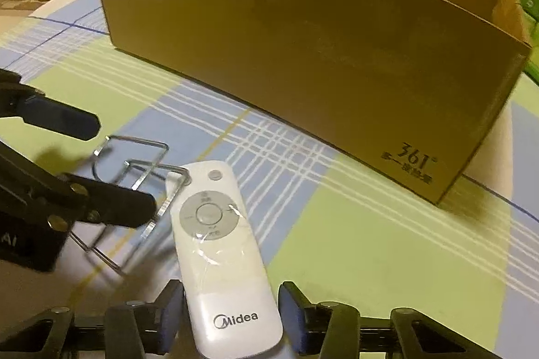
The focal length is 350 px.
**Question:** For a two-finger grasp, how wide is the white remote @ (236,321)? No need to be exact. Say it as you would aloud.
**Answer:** Thirty-five millimetres.

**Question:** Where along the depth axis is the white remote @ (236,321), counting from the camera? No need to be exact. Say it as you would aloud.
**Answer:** One hundred thirty-one millimetres.

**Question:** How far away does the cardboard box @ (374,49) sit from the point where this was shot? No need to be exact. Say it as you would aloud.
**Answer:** One hundred fifty-eight millimetres.

